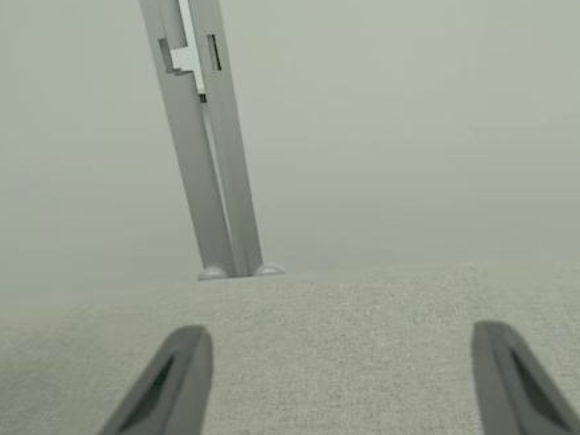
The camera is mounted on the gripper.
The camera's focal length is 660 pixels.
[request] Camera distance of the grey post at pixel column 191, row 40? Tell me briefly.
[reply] Roughly 71.6 cm from the viewpoint.
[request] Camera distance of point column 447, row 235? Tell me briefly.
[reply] Roughly 75.8 cm from the viewpoint.
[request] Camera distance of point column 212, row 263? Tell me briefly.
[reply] Roughly 80.8 cm from the viewpoint.
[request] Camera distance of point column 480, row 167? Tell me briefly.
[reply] Roughly 72.5 cm from the viewpoint.
